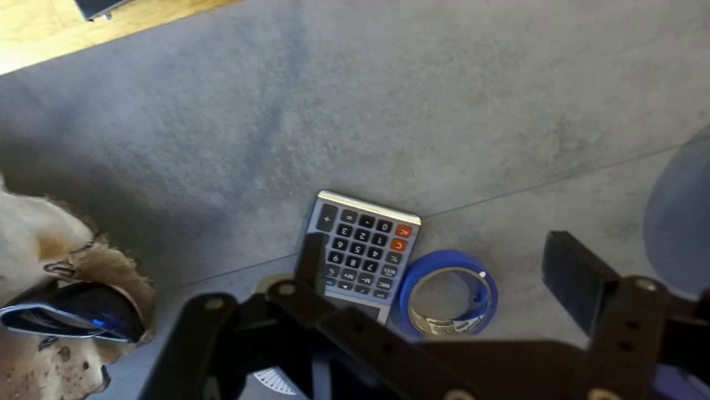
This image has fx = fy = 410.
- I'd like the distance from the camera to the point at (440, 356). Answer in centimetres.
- 8.8 centimetres
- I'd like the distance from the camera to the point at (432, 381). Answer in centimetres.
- 7.3 centimetres
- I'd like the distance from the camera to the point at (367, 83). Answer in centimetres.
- 34.0 centimetres
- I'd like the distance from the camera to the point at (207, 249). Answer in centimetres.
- 38.4 centimetres
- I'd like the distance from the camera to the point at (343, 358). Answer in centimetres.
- 8.6 centimetres
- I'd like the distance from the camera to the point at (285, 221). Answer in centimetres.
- 37.8 centimetres
